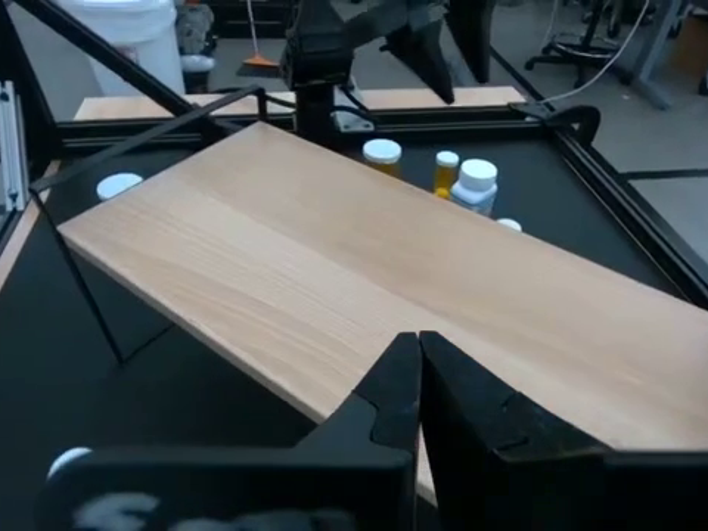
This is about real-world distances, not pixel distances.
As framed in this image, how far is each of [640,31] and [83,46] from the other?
3491 millimetres

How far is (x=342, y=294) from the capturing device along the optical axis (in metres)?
0.288

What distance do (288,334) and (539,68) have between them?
10.977ft

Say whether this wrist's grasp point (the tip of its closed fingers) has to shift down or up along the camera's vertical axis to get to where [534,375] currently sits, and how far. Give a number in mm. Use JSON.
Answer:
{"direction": "down", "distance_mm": 39}

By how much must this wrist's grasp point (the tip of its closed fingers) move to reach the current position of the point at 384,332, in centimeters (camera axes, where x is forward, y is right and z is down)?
(16.0, 0.3, 1.9)

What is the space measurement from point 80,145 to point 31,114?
0.063 metres

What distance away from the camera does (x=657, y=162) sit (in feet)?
7.536

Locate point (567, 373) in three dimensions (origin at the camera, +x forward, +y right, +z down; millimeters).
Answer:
(251, 114, 58)

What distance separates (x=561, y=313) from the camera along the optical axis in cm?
28.2

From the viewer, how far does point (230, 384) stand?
1.337ft

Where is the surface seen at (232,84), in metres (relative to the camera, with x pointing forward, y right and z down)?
(2.712, -0.682, -1.015)

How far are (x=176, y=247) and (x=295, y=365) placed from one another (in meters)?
0.123

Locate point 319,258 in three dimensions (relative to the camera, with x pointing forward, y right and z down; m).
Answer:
(0.310, -0.022, -0.004)

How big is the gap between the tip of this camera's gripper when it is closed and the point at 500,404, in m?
0.041

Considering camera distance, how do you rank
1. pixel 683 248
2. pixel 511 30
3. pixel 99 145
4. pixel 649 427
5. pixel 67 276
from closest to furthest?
pixel 649 427 < pixel 67 276 < pixel 683 248 < pixel 99 145 < pixel 511 30

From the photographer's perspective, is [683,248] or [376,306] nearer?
[376,306]

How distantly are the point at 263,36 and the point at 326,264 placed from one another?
131.66 inches

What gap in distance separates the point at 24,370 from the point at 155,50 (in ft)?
6.699

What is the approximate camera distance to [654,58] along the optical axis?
2829mm

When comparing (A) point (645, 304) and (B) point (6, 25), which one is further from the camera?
(B) point (6, 25)

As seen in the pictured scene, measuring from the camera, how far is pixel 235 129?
66.1 centimetres

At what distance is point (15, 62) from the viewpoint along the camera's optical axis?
0.560m

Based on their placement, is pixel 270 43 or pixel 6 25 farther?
pixel 270 43

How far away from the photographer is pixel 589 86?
9.552ft

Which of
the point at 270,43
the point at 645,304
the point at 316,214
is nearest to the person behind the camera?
the point at 645,304

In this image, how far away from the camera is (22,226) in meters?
0.546

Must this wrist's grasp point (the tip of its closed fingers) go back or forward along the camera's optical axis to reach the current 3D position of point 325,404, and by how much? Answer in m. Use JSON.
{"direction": "forward", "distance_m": 0.126}
